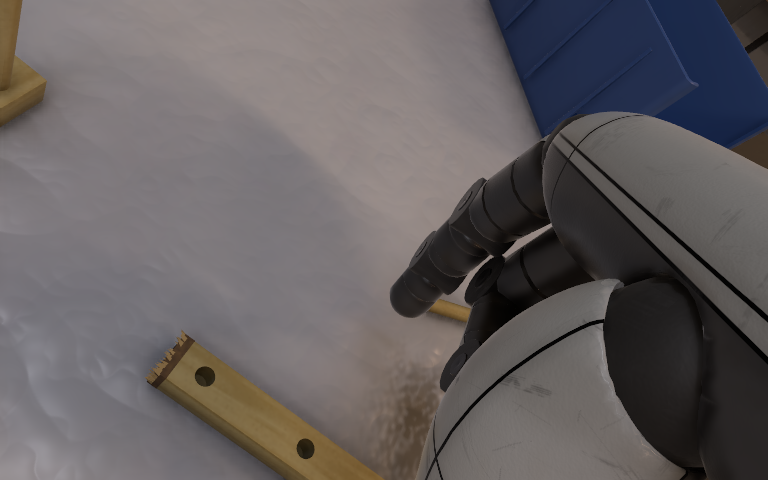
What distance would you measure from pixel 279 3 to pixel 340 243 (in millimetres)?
181

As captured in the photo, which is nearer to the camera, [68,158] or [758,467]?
[758,467]

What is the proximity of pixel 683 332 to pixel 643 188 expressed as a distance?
0.035 metres

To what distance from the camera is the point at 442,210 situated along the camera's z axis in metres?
0.403

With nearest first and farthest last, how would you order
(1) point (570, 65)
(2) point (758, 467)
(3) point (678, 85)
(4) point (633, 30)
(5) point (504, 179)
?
1. (2) point (758, 467)
2. (5) point (504, 179)
3. (3) point (678, 85)
4. (4) point (633, 30)
5. (1) point (570, 65)

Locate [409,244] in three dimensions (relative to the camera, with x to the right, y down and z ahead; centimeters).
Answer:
(1.6, 0.3, 37.2)

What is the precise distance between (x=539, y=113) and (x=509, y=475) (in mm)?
452

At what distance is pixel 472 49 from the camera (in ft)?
1.710

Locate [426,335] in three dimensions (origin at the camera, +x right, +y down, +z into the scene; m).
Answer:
(0.024, 0.055, 0.346)

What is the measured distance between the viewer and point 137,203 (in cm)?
28.6

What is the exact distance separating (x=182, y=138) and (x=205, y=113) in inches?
0.94

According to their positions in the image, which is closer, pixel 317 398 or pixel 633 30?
pixel 317 398

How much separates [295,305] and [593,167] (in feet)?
0.660

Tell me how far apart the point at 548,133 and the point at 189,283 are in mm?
336

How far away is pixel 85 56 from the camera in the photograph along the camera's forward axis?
0.307 metres

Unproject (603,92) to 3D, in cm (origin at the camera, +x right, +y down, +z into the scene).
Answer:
(16.8, -11.3, 46.4)

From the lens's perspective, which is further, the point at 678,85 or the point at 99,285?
the point at 678,85

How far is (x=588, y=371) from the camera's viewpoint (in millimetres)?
97

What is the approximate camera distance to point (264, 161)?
339mm

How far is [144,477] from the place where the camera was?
0.235 meters

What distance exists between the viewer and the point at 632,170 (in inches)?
4.86

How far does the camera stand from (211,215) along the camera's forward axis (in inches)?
11.99

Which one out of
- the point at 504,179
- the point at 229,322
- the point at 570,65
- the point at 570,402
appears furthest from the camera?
the point at 570,65
